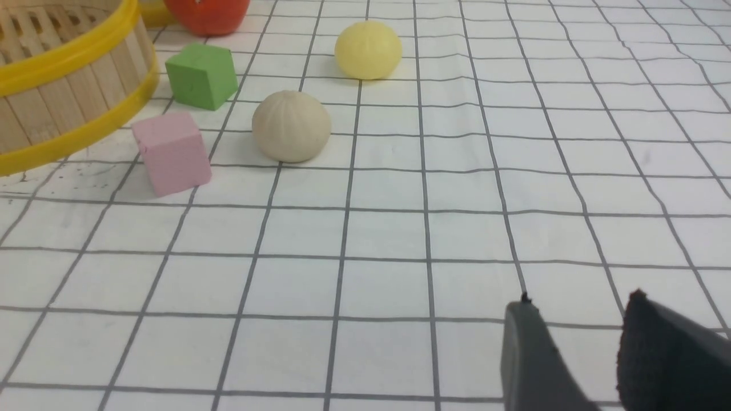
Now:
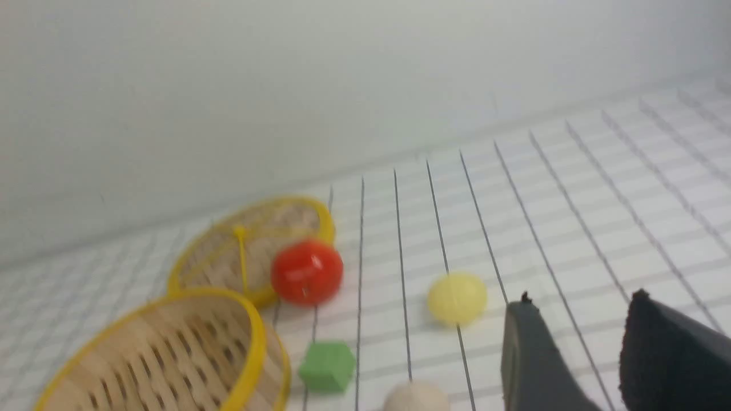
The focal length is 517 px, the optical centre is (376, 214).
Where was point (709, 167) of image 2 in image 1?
[649, 24]
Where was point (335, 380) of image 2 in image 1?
[208, 81]
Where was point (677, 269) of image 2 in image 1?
[594, 83]
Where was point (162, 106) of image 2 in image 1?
out of view
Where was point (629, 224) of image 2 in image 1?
[560, 45]
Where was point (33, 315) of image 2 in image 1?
out of view
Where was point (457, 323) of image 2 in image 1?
[360, 80]
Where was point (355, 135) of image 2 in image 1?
out of view
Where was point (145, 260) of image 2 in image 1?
out of view
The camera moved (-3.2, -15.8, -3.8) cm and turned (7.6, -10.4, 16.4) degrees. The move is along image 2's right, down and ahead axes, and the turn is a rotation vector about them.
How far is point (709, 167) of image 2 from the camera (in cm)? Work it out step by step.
Match in image 1: (649, 24)
Lens distortion: small
With the camera's turn undone = (649, 24) rotated by (-7.6, 10.4, -16.4) degrees = (701, -4)
Disparity in y = -4 - 167 = -171 px
Pixels from centre = -4 - 214 = -218 px
Depth = (focal length * move down - pixels from centre * move ahead) / disparity = (517 * (-15.8) - (-218) * (-3.8)) / (-171) = (-8168.6 - 828.4) / (-171) = -8997 / (-171) = 52.6 cm
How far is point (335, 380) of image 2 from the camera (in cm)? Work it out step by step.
Match in image 1: (208, 81)
Lens distortion: small
With the camera's turn undone = (208, 81) rotated by (-7.6, 10.4, -16.4) degrees = (289, 192)
Disparity in y = 192 - 380 = -188 px
Pixels from centre = 192 - 214 = -22 px
Depth = (focal length * move down - pixels from centre * move ahead) / disparity = (517 * (-15.8) - (-22) * (-3.8)) / (-188) = (-8168.6 - 83.6) / (-188) = -8252.2 / (-188) = 43.9 cm
